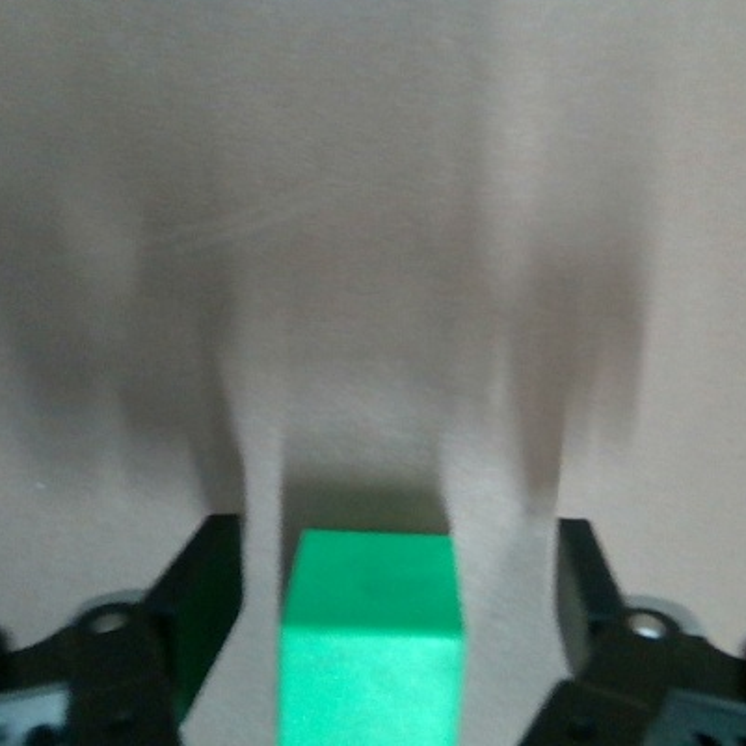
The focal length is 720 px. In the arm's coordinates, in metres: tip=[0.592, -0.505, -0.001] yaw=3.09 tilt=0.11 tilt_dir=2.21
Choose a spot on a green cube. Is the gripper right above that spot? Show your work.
Green cube: pixel (371, 635)
Where the gripper would land: (399, 579)
Error right in the picture: about -0.004 m
Error up in the picture: about 0.009 m (measured parallel to the ground, though from here the point appears below the landing spot)
Picture right, in the arm's axes = (cos(yaw), sin(yaw)) = (cos(3.09), sin(3.09)) = (-0.999, 0.052)
Picture up, in the arm's axes = (-sin(yaw), cos(yaw)) = (-0.052, -0.999)
Move = error right * picture right + error up * picture up = -0.004 * (-0.999, 0.052) + 0.009 * (-0.052, -0.999) = (0.004, -0.009) m
New position = tip + move = (0.592, -0.505) + (0.004, -0.009) = (0.596, -0.514) m
Length of the move = sqrt(0.004^2 + (-0.009)^2) = 0.010 m
Lined up (within 0.02 m)? 0.010 < 0.02, so yes
